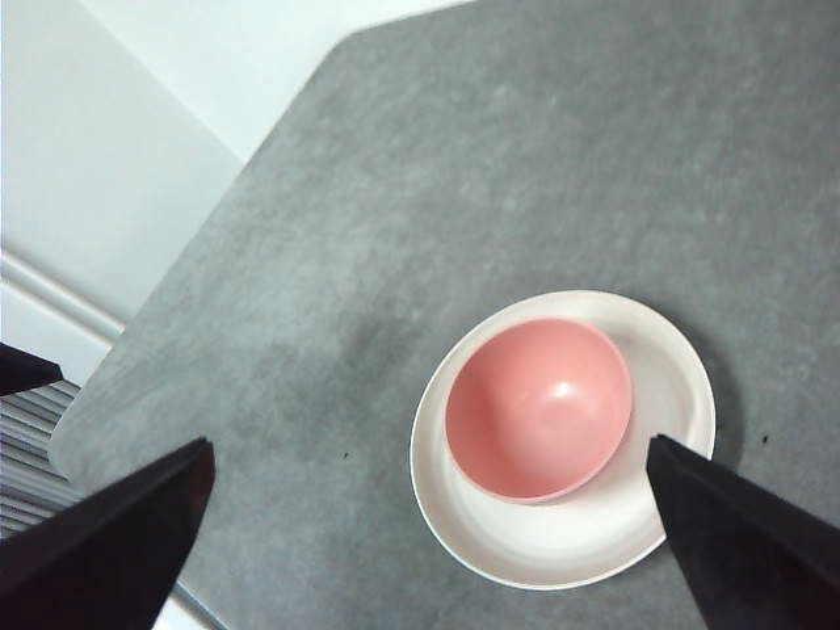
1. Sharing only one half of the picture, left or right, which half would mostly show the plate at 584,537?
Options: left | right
right
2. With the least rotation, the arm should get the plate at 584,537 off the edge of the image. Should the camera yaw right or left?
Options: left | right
left
